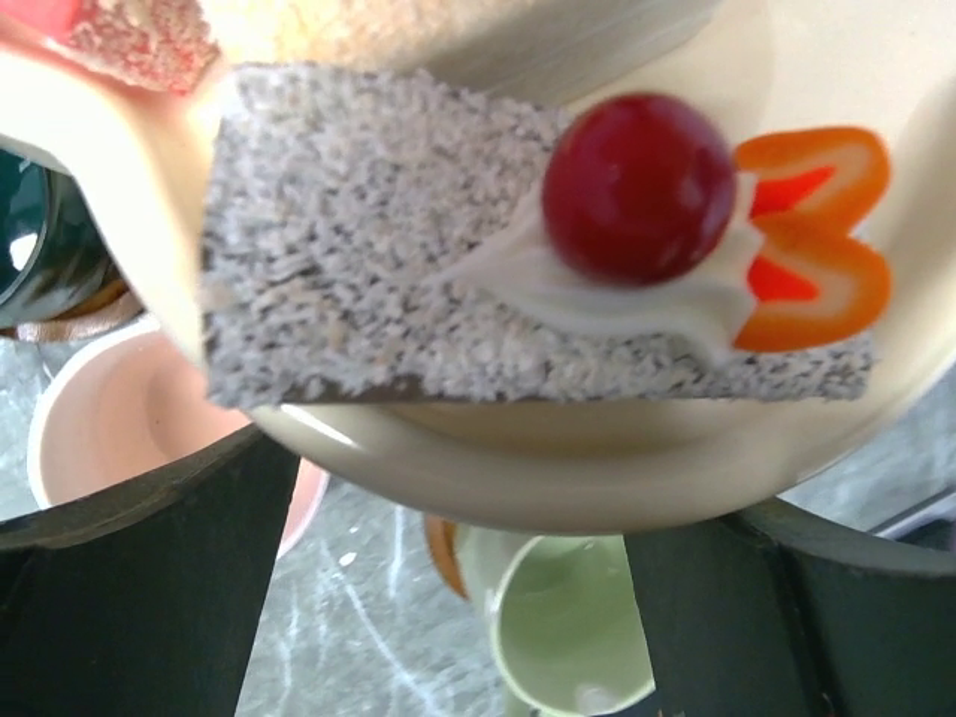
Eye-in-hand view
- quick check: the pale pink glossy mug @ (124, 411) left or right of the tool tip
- Left.
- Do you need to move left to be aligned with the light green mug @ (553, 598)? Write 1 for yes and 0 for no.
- 0
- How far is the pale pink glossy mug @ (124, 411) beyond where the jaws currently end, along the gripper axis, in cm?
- 2.8 centimetres.
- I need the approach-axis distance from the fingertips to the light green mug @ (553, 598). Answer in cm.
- 1.7 centimetres.
